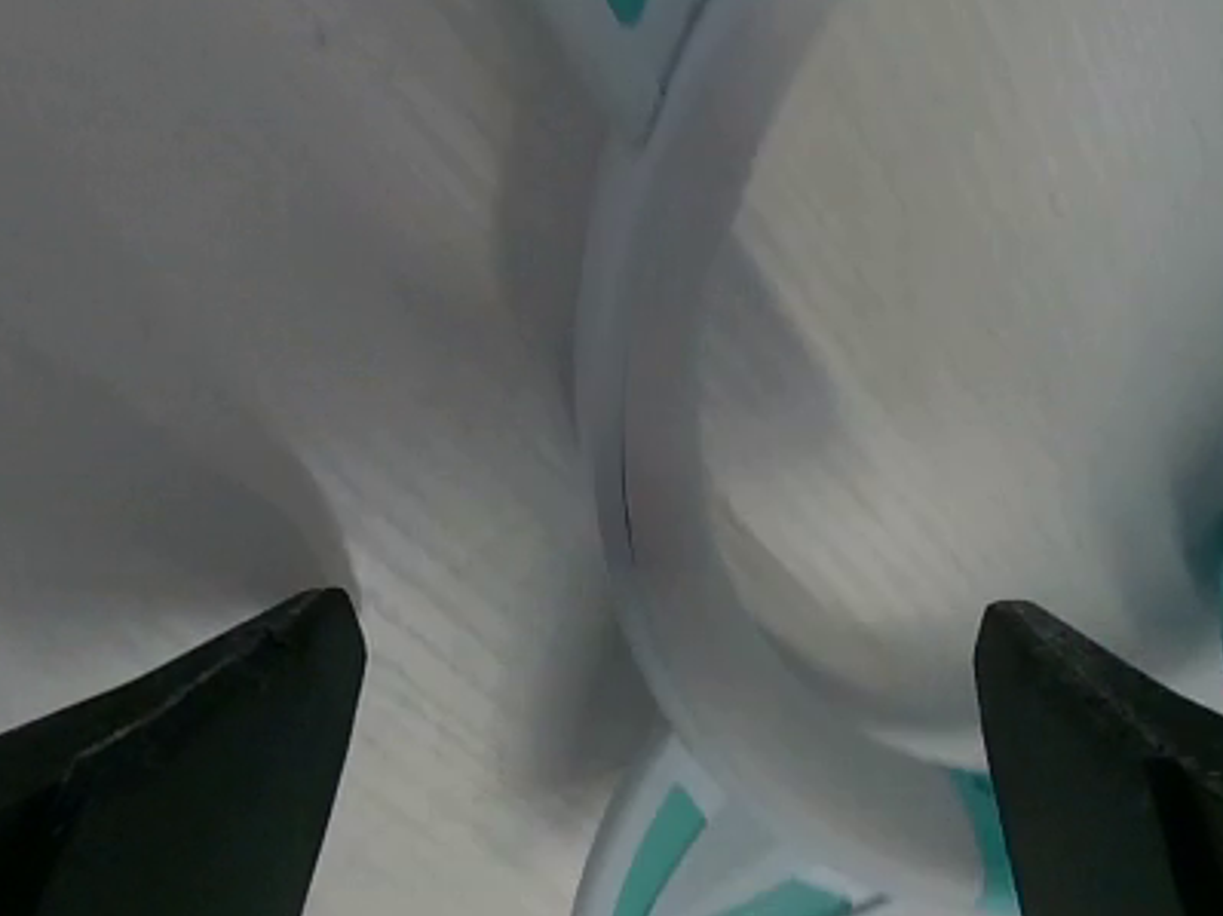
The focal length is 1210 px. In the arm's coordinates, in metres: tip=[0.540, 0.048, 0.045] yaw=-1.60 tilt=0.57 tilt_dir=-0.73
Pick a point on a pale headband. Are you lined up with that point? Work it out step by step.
Pale headband: pixel (672, 510)
Where the gripper would land: (656, 612)
Offset right in the image ≈ 0.005 m
Offset up in the image ≈ 0.010 m
Image right, in the arm's axes = (cos(yaw), sin(yaw)) = (cos(-1.60), sin(-1.60)) = (-0.029, -1.000)
Image up, in the arm's axes = (-sin(yaw), cos(yaw)) = (1.000, -0.029)
Move = offset right × image right + offset up × image up = 0.005 × (-0.029, -1.000) + 0.010 × (1.000, -0.029) = (0.010, -0.005) m
New position = tip + move = (0.540, 0.048) + (0.010, -0.005) = (0.550, 0.043) m
Length of the move = √(0.010² + (-0.005)²) = 0.011 m
Lined up (within 0.02 m)? 0.011 < 0.02, so yes
